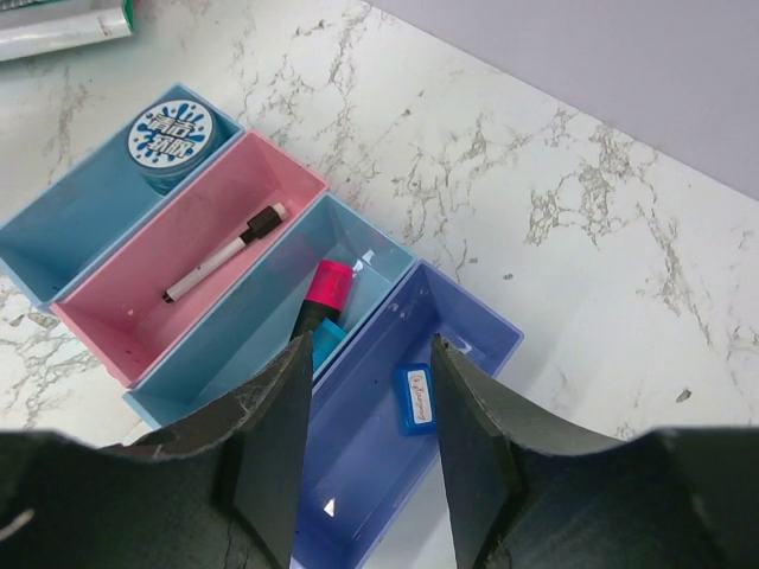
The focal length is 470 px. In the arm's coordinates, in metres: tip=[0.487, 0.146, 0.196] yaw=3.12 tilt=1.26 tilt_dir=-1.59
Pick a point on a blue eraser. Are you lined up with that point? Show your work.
Blue eraser: at (412, 379)
Spot straight below the gripper: (376, 417)
Error right in the picture ~ 0.021 m
Error up in the picture ~ 0.014 m
Picture right, in the arm's axes = (cos(yaw), sin(yaw)) = (cos(3.12), sin(3.12)) = (-1.000, 0.022)
Picture up, in the arm's axes = (-sin(yaw), cos(yaw)) = (-0.022, -1.000)
Move = error right * picture right + error up * picture up = 0.021 * (-1.000, 0.022) + 0.014 * (-0.022, -1.000) = (-0.021, -0.014) m
Target = tip + move = (0.487, 0.146) + (-0.021, -0.014) = (0.466, 0.132) m
Distance to move = sqrt((-0.021)**2 + (-0.014)**2) = 0.025 m
Lined up (within 0.02 m)? 0.025 >= 0.02, so no
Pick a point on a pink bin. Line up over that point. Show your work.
Pink bin: at (116, 313)
Spot straight below the gripper: (376, 417)
Error right in the picture ~ -0.175 m
Error up in the picture ~ 0.067 m
Picture right, in the arm's axes = (cos(yaw), sin(yaw)) = (cos(3.12), sin(3.12)) = (-1.000, 0.022)
Picture up, in the arm's axes = (-sin(yaw), cos(yaw)) = (-0.022, -1.000)
Move = error right * picture right + error up * picture up = -0.175 * (-1.000, 0.022) + 0.067 * (-0.022, -1.000) = (0.174, -0.071) m
Target = tip + move = (0.487, 0.146) + (0.174, -0.071) = (0.661, 0.075) m
Distance to move = sqrt(0.174**2 + (-0.071)**2) = 0.188 m
Lined up to begin with (within 0.02 m)? 0.188 >= 0.02, so no
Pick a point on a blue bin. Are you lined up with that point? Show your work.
Blue bin: at (69, 230)
Spot straight below the gripper: (376, 417)
Error right in the picture ~ -0.219 m
Error up in the picture ~ 0.128 m
Picture right, in the arm's axes = (cos(yaw), sin(yaw)) = (cos(3.12), sin(3.12)) = (-1.000, 0.022)
Picture up, in the arm's axes = (-sin(yaw), cos(yaw)) = (-0.022, -1.000)
Move = error right * picture right + error up * picture up = -0.219 * (-1.000, 0.022) + 0.128 * (-0.022, -1.000) = (0.216, -0.133) m
Target = tip + move = (0.487, 0.146) + (0.216, -0.133) = (0.703, 0.013) m
Distance to move = sqrt(0.216**2 + (-0.133)**2) = 0.254 m
Lined up (within 0.02 m)? 0.254 >= 0.02, so no
